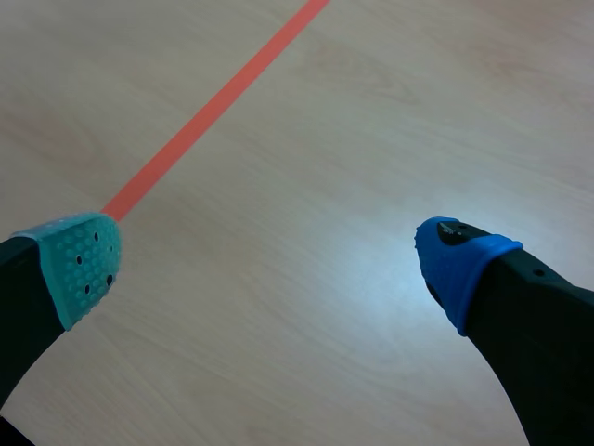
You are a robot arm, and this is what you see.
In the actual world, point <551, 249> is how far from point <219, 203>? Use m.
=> Around 0.296 meters.
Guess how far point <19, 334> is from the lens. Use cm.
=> Around 7.8 centimeters.
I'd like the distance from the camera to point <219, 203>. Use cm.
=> Around 31.4 centimeters.
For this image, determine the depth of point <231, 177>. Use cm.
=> Around 32.6 centimeters.
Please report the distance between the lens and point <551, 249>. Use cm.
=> Around 31.8 centimeters.
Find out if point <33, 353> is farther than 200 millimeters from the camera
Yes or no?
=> No.
